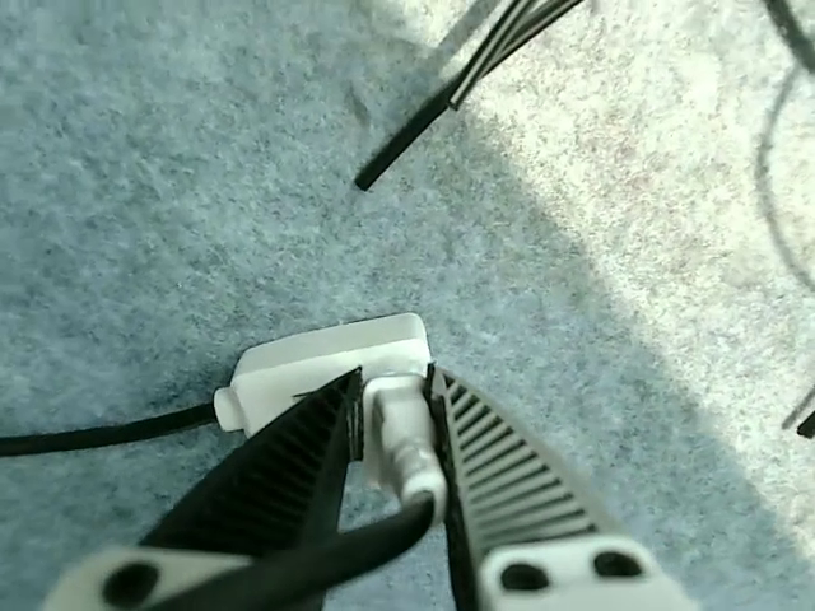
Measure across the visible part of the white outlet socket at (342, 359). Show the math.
Physical size ≈ 5.6 cm
Endpoints: (214, 405), (424, 330)
Size in pixels = √((424 - 214)² + (405 - 330)²) = 223 px
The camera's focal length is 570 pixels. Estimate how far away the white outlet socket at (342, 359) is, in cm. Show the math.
Distance = focal length × physical size / size in pixels = 570 × 5.6 / 223 = 14.3 cm
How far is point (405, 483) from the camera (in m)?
0.10
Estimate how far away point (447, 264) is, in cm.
15.9
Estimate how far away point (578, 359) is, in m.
0.18
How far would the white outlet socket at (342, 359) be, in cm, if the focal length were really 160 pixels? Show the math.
Distance = focal length × physical size / size in pixels = 160 × 5.6 / 223 = 4.0 cm
